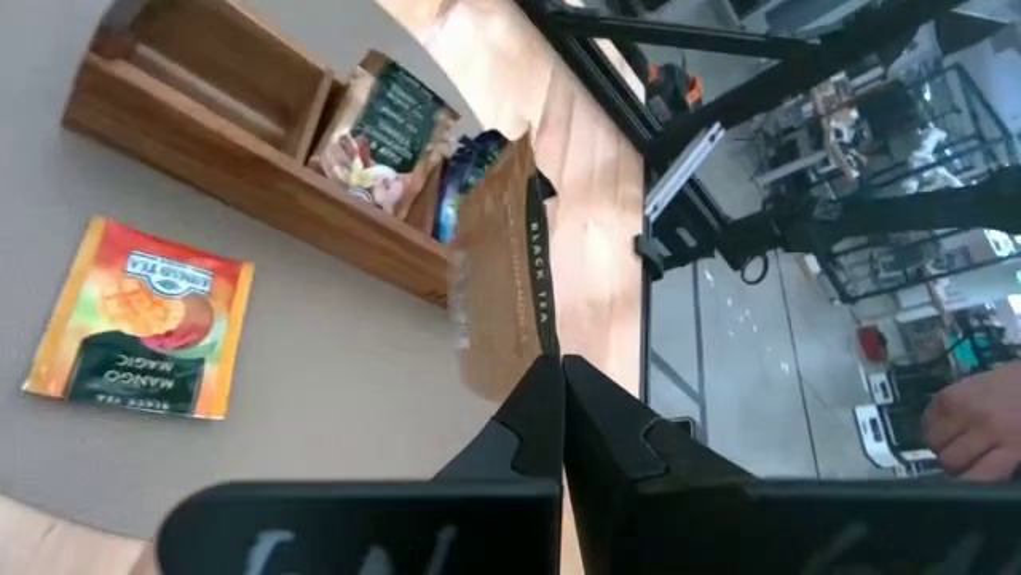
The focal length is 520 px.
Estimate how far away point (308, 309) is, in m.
0.274
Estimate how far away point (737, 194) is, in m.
4.186
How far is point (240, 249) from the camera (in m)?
0.257
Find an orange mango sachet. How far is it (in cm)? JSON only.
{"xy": [139, 320], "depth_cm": 21.1}
